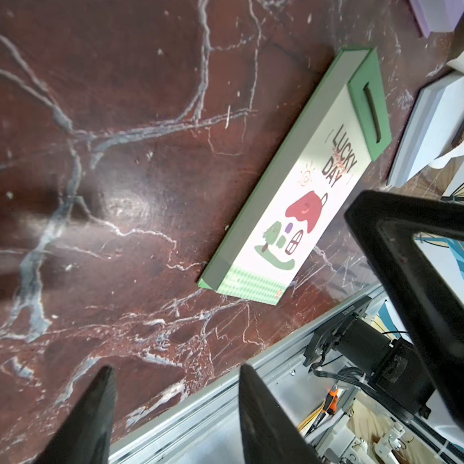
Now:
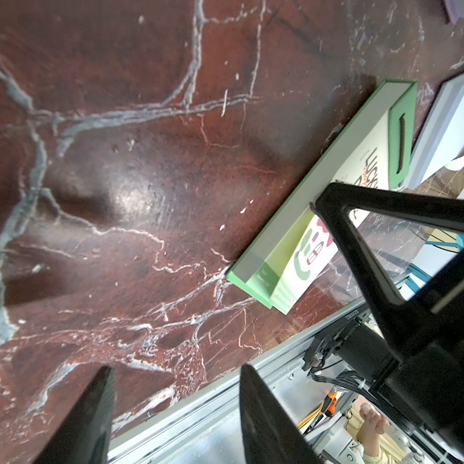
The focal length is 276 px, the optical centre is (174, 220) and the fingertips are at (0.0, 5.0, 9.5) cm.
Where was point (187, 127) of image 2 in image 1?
[196, 139]
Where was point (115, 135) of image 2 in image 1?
[137, 148]
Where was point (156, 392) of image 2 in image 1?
[168, 386]
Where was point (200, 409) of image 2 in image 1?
[207, 405]
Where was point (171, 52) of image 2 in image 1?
[184, 77]
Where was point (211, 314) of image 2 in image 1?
[218, 310]
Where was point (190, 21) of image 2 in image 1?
[199, 50]
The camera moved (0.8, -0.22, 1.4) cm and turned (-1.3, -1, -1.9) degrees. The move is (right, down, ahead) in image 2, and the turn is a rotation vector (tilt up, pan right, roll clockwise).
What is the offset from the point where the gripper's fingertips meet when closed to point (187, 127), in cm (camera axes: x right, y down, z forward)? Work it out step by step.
Same point in image 1: (196, 139)
Lens distortion: small
Corrected for the turn = (196, 139) rotated by (1.3, 1, 1.9) degrees = (204, 133)
Disparity in x = 204 − 187 = 17 px
Pixels from centre = 204 − 174 = 30 px
Depth = (focal length × move right − pixels from centre × move ahead) / disparity = (276 × 0.8 − 30 × 1.4) / 17 = (220.8 − 42) / 17 = 178.8 / 17 = 10.5 cm
Right of the camera ≈ 0.5 cm
Down from the camera ≈ -3.3 cm
From the fingertips = (right, down, depth) − fingertips = (0.5, -3.3, 10.5) − (0.0, 5.0, 9.5) = (0.5, -8.3, 1.0) cm
Would the fingertips close on that exact spot? no
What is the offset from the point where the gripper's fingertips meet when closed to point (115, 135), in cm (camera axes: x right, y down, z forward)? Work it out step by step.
Same point in image 1: (137, 148)
Lens distortion: small
Corrected for the turn = (137, 148) rotated by (1.3, 1, 1.9) degrees = (144, 140)
Disparity in x = 144 − 115 = 29 px
Pixels from centre = 144 − 174 = -30 px
Depth = (focal length × move right − pixels from centre × move ahead) / disparity = (276 × 0.8 − (-30) × 1.4) / 29 = (220.8 − (-42)) / 29 = 262.8 / 29 = 9.1 cm
Right of the camera ≈ -2.0 cm
Down from the camera ≈ -2.6 cm
From the fingertips = (right, down, depth) − fingertips = (-2.0, -2.6, 9.1) − (0.0, 5.0, 9.5) = (-2.0, -7.6, -0.4) cm
Would the fingertips close on that exact spot? no
